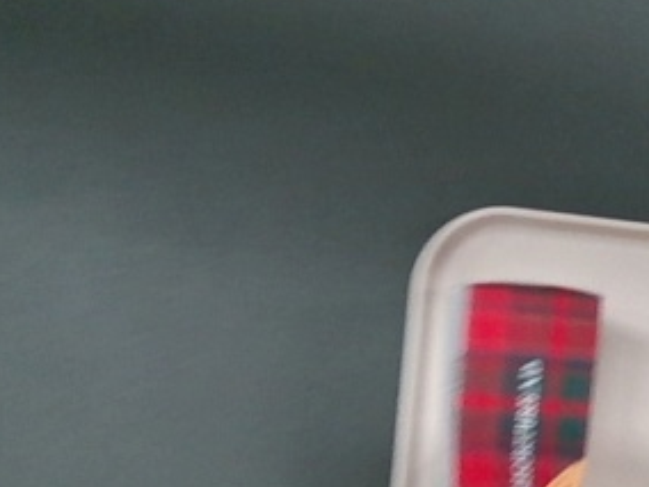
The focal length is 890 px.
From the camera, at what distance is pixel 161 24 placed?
1.177 feet

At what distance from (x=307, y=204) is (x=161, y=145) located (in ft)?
0.193

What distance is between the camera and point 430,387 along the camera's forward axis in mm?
339

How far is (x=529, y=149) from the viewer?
348mm

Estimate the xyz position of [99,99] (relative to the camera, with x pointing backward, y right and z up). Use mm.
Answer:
(-356, -83, 53)

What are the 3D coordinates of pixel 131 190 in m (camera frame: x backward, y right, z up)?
(-0.352, -0.071, 0.019)

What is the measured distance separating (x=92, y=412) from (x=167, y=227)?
75 mm

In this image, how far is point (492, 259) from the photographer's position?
343 mm

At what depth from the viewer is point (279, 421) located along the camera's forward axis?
1.116 ft

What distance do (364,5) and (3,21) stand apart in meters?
0.134

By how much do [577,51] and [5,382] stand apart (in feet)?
0.830

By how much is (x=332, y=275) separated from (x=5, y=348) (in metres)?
0.124

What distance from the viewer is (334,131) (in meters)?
0.352

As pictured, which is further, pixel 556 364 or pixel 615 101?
pixel 615 101

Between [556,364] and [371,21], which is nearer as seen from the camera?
[556,364]

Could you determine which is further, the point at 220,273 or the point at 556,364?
the point at 220,273

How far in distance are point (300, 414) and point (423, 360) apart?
52mm

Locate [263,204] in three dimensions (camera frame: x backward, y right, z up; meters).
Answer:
(-0.349, -0.022, 0.014)

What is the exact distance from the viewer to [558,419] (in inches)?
9.65

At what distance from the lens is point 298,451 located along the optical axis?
1.111ft

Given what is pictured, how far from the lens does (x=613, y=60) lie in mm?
351
